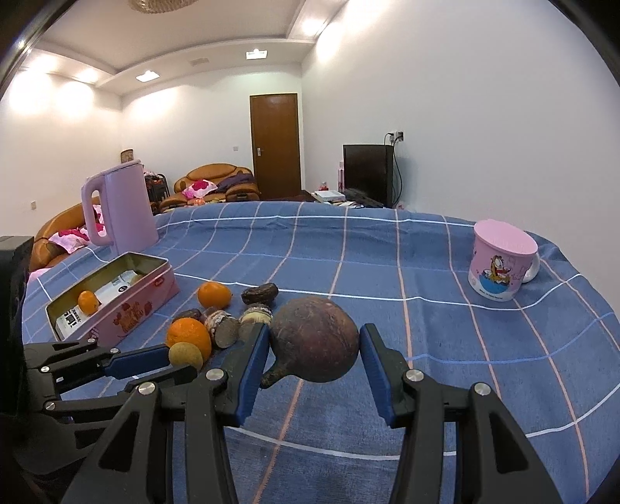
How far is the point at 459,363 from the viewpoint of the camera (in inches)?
6.88

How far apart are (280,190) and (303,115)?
4.986 ft

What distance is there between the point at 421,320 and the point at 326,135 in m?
3.175

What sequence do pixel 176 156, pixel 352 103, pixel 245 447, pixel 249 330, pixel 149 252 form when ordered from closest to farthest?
pixel 245 447 < pixel 249 330 < pixel 149 252 < pixel 352 103 < pixel 176 156

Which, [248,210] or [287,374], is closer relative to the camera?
[287,374]

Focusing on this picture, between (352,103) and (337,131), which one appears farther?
(337,131)

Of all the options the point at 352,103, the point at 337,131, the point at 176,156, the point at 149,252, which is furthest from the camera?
the point at 176,156

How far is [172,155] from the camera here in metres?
3.421

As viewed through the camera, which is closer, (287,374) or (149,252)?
(287,374)

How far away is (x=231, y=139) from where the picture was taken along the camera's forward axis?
3.657 meters

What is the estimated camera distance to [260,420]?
0.476 ft

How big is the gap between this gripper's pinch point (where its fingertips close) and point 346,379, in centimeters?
7.6

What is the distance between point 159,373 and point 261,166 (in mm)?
4465

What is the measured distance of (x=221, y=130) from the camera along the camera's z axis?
3526 millimetres

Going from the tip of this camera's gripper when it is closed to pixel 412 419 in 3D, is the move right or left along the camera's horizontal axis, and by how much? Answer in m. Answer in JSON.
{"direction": "right", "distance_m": 0.030}

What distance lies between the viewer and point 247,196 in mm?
3233

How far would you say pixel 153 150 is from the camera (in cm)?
325.7

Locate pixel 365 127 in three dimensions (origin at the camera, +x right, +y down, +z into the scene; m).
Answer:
(0.475, -1.254, 1.849)

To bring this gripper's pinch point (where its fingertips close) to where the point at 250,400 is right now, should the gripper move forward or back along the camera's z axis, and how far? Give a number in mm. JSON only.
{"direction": "back", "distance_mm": 53}

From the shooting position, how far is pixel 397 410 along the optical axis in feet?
0.204

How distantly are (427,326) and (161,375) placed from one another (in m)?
0.235

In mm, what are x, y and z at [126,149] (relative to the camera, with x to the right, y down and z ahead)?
(-3513, -2219, 3031)

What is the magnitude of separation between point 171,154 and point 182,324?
14.918 ft

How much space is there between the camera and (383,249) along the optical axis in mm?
370

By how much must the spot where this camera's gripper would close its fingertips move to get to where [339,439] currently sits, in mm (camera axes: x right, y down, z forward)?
(17, 80, 1)

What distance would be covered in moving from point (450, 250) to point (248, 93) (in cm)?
453.5

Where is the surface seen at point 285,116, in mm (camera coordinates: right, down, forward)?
(-494, -2780, 3746)
